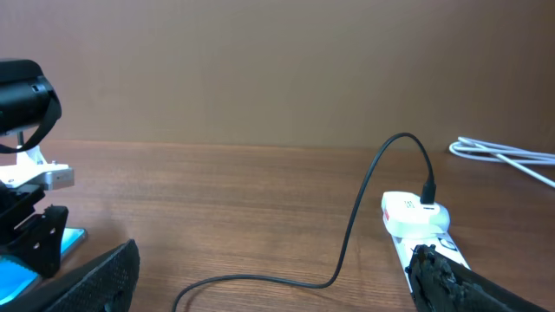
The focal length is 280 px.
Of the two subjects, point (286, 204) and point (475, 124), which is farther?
point (475, 124)

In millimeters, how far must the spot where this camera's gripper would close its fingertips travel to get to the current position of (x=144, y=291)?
272

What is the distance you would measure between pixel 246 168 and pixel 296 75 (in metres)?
0.219

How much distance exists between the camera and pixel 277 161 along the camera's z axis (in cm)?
58.0

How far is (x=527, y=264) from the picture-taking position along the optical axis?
1.078 feet

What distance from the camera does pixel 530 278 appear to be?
31.1cm

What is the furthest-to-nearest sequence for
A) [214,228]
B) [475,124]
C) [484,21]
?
[475,124] > [484,21] > [214,228]

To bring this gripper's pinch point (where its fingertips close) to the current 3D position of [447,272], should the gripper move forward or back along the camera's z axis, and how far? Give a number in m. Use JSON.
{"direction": "back", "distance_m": 0.020}

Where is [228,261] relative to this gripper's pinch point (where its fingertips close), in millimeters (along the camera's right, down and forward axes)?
(-55, 93, 243)

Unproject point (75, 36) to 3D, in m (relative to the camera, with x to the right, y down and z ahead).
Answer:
(-0.424, -0.252, 0.591)

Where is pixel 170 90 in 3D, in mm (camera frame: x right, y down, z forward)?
(-232, -144, 625)

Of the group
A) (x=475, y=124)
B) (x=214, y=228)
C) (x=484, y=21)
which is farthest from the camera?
(x=475, y=124)

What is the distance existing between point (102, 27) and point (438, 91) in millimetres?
707

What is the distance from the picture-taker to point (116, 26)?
57.5 centimetres

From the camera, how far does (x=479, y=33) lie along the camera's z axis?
0.524m

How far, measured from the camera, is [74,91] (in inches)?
25.43

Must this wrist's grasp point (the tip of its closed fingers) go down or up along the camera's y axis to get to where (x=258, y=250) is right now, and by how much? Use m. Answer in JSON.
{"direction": "down", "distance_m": 0.084}

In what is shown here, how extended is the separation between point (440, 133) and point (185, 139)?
1.913 feet

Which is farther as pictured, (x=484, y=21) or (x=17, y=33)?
(x=17, y=33)

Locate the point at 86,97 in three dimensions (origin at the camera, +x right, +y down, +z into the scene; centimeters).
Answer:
(-43.8, -13.5, 64.9)

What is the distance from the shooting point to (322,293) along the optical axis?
297mm

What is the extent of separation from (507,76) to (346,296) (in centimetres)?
55.6

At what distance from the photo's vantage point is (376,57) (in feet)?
1.832

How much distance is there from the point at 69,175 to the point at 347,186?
41.1cm

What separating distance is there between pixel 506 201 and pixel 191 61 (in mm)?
629

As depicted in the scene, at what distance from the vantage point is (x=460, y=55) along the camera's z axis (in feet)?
1.780
